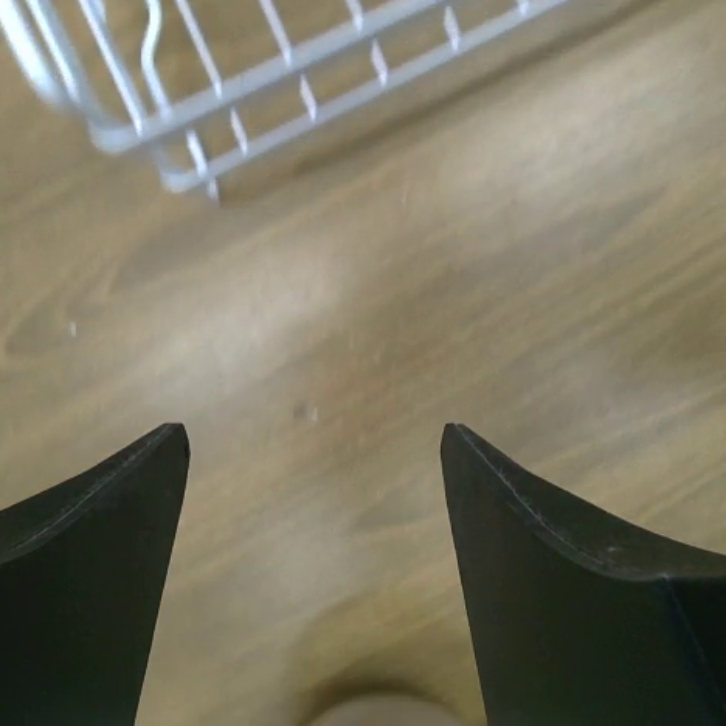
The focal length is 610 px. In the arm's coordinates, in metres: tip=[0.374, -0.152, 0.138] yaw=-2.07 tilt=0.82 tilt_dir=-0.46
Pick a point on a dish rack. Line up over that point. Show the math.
Dish rack: pixel (172, 73)
Spot straight below the gripper: (336, 389)
Gap right in the image ≈ -0.068 m
Gap up in the image ≈ 0.135 m
Image right, in the arm's axes = (cos(yaw), sin(yaw)) = (cos(-2.07), sin(-2.07)) = (-0.479, -0.878)
Image up, in the arm's axes = (-sin(yaw), cos(yaw)) = (0.878, -0.479)
Move = gap right * image right + gap up * image up = -0.068 * (-0.479, -0.878) + 0.135 * (0.878, -0.479) = (0.151, -0.005) m
Goal = tip + move = (0.374, -0.152) + (0.151, -0.005) = (0.525, -0.157) m
Distance to move = sqrt(0.151^2 + (-0.005)^2) = 0.151 m
Already lined up (within 0.02 m)? 0.151 >= 0.02, so no
